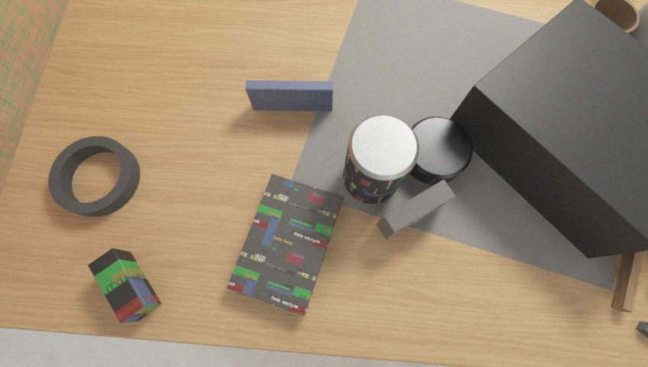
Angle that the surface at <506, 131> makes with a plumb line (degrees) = 0
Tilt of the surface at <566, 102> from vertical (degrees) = 90
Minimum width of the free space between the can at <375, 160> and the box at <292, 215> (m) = 0.013
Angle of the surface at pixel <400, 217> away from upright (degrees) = 90
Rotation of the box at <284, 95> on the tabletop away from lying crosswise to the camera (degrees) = 1
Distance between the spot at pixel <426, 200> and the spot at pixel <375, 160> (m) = 0.087
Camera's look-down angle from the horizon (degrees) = 73
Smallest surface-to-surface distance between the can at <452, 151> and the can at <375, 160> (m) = 0.009
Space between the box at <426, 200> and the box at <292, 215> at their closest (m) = 0.049
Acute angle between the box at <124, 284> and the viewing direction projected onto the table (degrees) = 37
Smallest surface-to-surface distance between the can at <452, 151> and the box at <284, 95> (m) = 0.106
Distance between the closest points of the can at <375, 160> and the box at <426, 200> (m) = 0.019
